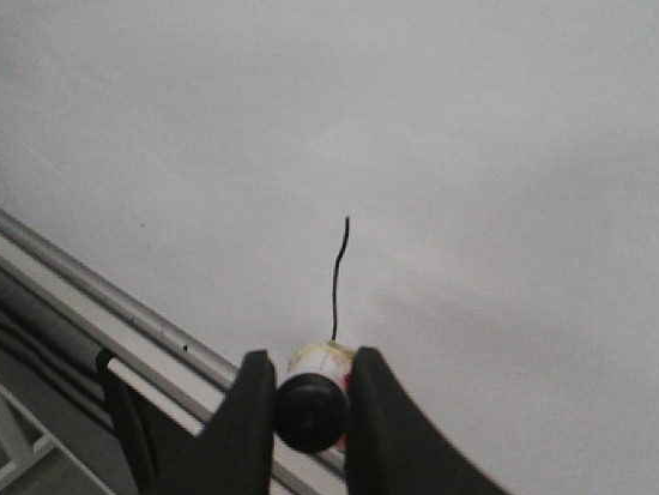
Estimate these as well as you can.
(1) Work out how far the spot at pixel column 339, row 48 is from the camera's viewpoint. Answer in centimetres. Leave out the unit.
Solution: 16.7
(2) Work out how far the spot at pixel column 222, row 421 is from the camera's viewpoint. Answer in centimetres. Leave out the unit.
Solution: 8.6
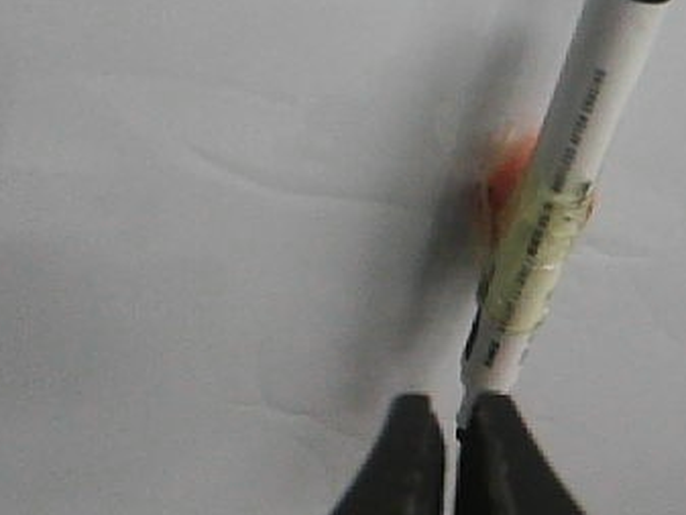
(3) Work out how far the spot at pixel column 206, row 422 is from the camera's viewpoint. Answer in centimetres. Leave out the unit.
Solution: 26.1
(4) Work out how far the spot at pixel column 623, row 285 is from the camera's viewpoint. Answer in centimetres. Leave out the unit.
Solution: 25.9
